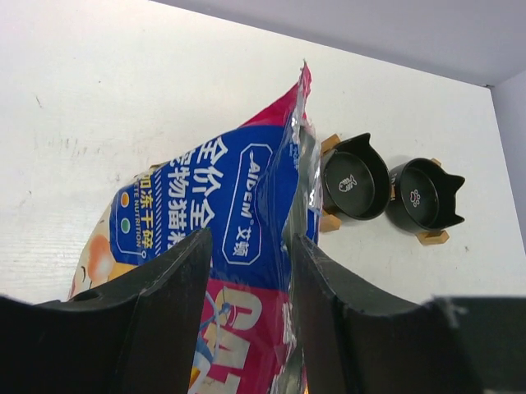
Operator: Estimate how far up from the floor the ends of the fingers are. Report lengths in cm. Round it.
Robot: 29cm
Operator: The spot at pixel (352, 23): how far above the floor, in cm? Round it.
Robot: 5cm
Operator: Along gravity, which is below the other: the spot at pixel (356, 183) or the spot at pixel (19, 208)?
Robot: the spot at pixel (19, 208)
